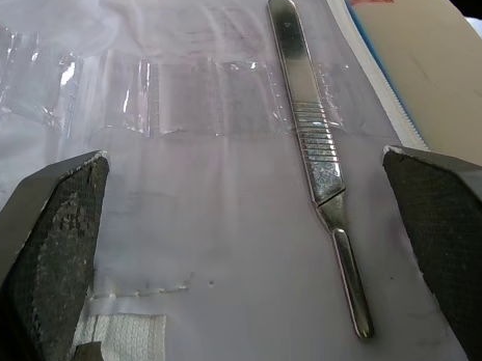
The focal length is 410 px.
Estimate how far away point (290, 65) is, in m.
0.123
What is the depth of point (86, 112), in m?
0.109
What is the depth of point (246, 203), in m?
0.095
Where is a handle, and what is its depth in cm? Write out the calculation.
Position in the image: (358, 308)
Edges: (338, 228), (366, 338)
Span in the image = √((366 - 338)² + (338 - 228)²) = 114 px
True span ≈ 2.2 cm
Depth = focal length × true span / span in the image = 410 × 2.2 / 114 = 7.9 cm
